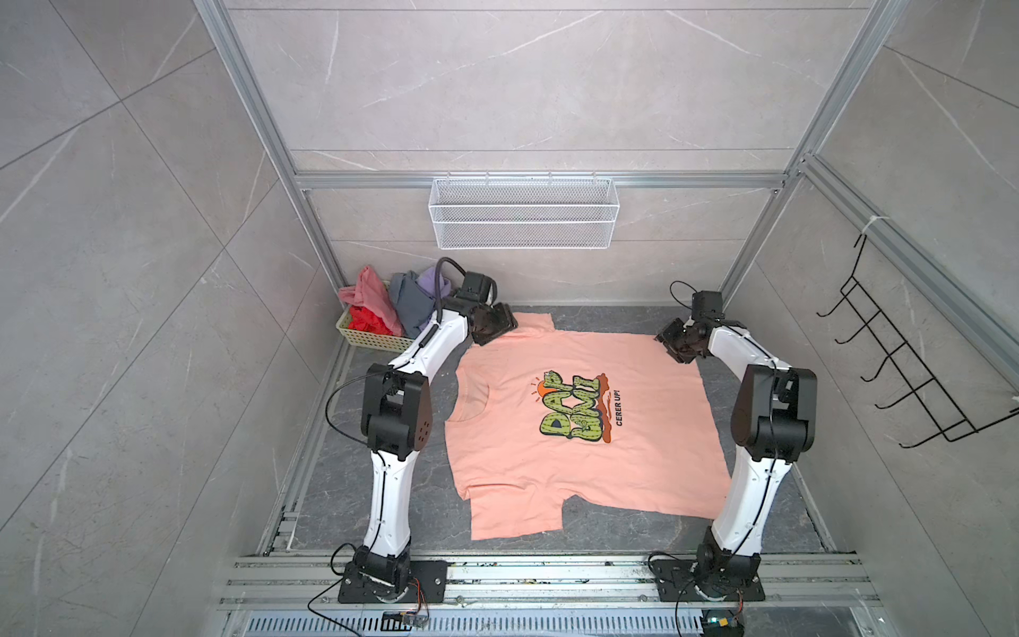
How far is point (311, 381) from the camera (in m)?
1.060
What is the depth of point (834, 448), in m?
0.841
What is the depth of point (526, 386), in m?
1.036
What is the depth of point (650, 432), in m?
0.958
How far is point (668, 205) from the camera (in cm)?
100.2
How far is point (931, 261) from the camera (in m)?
0.628
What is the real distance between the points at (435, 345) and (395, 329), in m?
0.449
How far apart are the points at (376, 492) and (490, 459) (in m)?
0.337
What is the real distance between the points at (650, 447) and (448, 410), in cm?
50.6
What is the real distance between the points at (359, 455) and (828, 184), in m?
1.199
